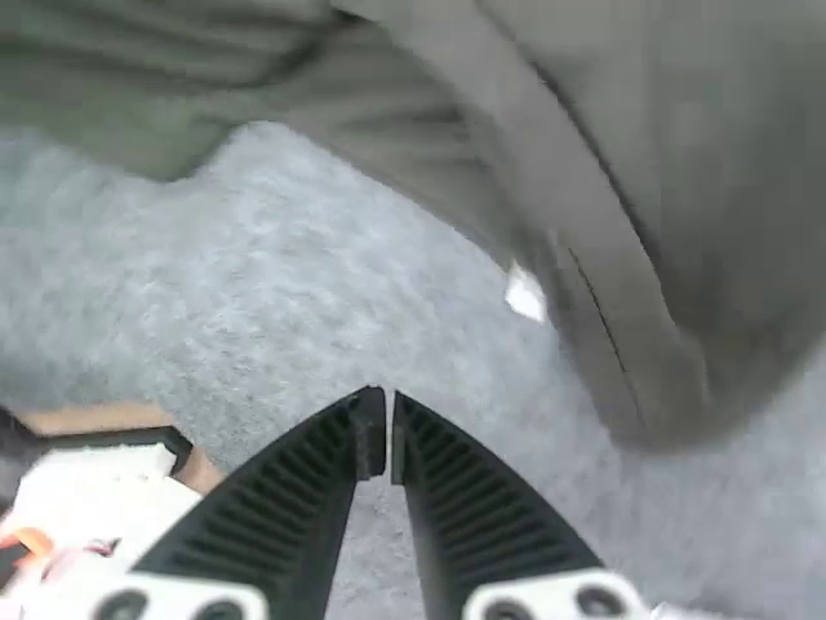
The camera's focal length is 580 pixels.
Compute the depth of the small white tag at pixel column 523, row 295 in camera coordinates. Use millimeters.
~224 mm
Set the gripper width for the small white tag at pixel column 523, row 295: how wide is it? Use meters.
~0.015 m
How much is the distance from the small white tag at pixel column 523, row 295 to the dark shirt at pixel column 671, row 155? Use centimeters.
~7.1 cm
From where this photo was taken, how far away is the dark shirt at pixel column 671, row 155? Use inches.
~8.0 in
